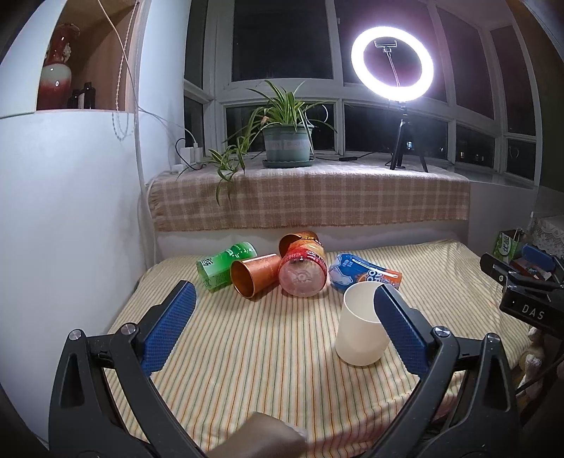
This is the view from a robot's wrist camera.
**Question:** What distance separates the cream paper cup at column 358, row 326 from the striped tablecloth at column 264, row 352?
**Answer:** 138 millimeters

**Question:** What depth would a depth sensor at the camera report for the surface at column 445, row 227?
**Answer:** 534 millimeters

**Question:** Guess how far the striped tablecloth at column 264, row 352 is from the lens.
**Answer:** 261 millimeters

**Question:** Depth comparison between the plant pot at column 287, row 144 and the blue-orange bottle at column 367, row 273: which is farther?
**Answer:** the plant pot

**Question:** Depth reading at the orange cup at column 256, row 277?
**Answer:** 356 millimeters

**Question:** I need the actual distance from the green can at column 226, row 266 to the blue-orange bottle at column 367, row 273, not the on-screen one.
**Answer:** 252 millimeters

